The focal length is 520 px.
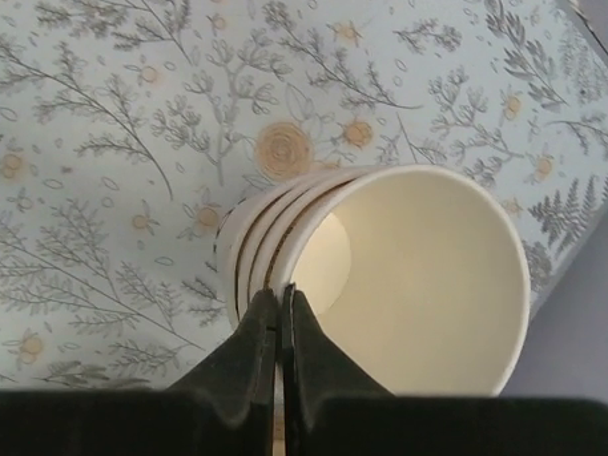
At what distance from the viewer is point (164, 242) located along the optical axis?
326mm

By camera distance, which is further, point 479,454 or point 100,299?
point 100,299

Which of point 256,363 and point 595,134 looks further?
point 595,134

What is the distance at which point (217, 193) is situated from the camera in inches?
13.18

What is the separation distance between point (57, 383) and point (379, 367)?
218mm

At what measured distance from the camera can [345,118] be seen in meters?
0.360

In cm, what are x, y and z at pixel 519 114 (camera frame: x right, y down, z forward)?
(16.7, -8.7, 41.0)

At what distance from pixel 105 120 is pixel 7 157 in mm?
59

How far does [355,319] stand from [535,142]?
0.913ft

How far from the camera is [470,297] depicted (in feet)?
0.611

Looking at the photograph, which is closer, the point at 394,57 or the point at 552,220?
the point at 394,57

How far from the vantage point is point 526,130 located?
0.414 metres

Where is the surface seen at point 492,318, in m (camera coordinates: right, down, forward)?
(0.065, 0.031, 0.180)

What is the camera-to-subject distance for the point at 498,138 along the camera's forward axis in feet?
1.330

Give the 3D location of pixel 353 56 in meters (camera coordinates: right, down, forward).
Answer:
(0.033, -0.116, 0.357)

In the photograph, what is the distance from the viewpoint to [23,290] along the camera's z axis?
0.301 metres

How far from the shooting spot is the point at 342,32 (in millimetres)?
353

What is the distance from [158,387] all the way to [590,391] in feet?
1.042

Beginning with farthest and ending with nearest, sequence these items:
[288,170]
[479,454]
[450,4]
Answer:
[450,4], [288,170], [479,454]

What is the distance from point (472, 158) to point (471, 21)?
10.0 centimetres

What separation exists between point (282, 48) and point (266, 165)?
0.250ft

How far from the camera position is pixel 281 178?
13.70 inches

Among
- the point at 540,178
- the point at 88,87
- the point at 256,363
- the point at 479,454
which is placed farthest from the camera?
the point at 540,178
